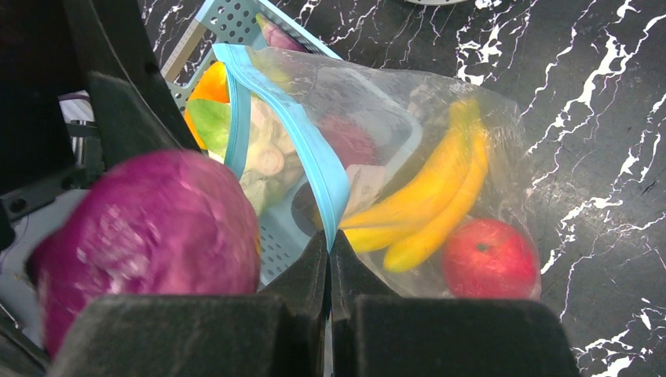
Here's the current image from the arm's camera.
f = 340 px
| lens-to-pixel (474,50) distance | 0.35 m |
| farther of pixel (89,51) and pixel (447,56) | Pixel (447,56) |
| distance pixel (447,56) to pixel (479,38) | 0.03 m |
| shallower of pixel (91,34) and pixel (479,38) | Pixel (91,34) |
| nearest to cam (pixel (112,257)|pixel (606,40)) | Pixel (112,257) |
